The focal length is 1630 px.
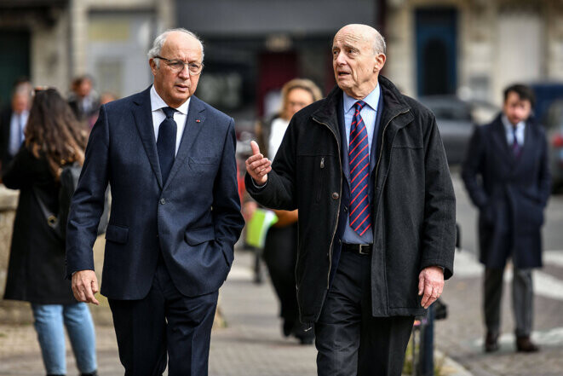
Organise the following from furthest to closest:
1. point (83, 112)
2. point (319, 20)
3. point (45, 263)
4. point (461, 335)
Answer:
1. point (319, 20)
2. point (83, 112)
3. point (461, 335)
4. point (45, 263)

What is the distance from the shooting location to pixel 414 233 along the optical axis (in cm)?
705

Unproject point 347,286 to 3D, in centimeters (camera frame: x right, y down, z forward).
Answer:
(28, 43, 705)

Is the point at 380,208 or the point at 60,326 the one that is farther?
the point at 60,326

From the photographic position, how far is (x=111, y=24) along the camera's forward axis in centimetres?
3906

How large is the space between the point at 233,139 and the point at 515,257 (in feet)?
16.8

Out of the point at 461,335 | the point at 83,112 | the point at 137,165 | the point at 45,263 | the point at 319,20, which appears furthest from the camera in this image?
the point at 319,20

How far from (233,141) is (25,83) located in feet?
40.6

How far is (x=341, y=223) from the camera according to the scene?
7049 millimetres

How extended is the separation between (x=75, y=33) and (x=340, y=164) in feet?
106

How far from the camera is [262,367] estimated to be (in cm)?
1092

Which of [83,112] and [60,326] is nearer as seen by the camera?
[60,326]

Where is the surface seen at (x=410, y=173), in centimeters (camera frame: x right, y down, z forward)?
(56, -6, 705)

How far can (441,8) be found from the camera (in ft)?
134

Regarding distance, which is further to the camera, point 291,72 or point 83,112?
point 291,72

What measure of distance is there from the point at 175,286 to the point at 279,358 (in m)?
4.58

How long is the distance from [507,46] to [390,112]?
35.2m

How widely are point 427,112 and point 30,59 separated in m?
32.5

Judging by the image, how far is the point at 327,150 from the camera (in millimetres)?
7128

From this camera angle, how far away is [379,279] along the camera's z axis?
22.7 ft

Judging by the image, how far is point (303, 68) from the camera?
134 ft

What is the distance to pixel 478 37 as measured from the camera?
41165 millimetres

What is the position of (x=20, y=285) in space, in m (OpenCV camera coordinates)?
(-1.50, 0.56, 9.36)
